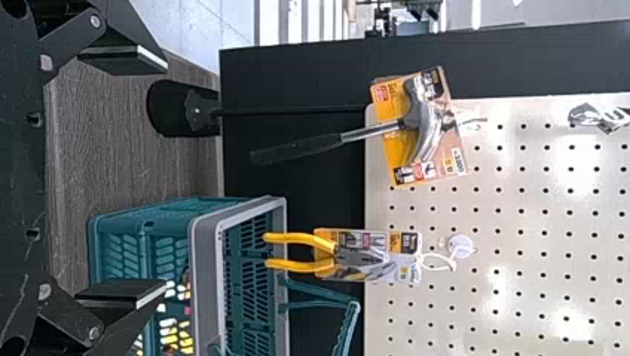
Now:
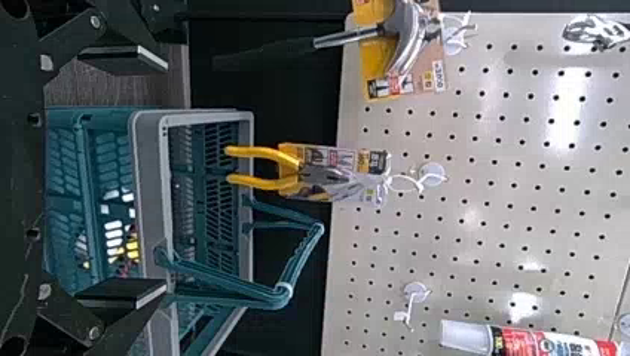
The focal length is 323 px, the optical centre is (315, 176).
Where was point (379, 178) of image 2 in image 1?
[412, 257]
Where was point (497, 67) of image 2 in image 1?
[509, 144]
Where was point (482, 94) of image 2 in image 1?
[499, 169]
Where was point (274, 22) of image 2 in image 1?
[299, 114]
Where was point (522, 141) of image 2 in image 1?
[545, 211]
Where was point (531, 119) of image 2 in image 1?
[550, 190]
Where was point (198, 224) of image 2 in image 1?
[235, 306]
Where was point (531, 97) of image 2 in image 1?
[546, 169]
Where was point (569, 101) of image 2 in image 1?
[585, 172]
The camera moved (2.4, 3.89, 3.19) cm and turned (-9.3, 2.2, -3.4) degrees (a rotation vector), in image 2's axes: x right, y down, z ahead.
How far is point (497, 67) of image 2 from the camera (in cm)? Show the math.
Match in image 1: (509, 144)
Lens distortion: small
With the camera's turn undone = (509, 144) rotated by (9.3, -2.2, 3.4) degrees = (500, 103)
Parallax in y = 103 − 67 = 36 px
Pixels from centre = 103 − 176 = -73 px
Depth = (focal length × move down − pixels from centre × move ahead) ÷ parallax = (323 × 3.89 − (-73) × 3.19) ÷ 36 = (1256.47 − (-232.87)) ÷ 36 = 1489.34 ÷ 36 = 41.4 cm
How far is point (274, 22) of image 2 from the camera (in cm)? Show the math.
Match in image 1: (299, 114)
Lens distortion: small
With the camera's turn undone = (299, 114) rotated by (9.3, -2.2, 3.4) degrees = (291, 56)
Parallax in y = 56 − 22 = 34 px
Pixels from centre = 56 − 176 = -120 px
Depth = (focal length × move down − pixels from centre × move ahead) ÷ parallax = (323 × 3.89 − (-120) × 3.19) ÷ 34 = (1256.47 − (-382.8)) ÷ 34 = 1639.27 ÷ 34 = 48.2 cm
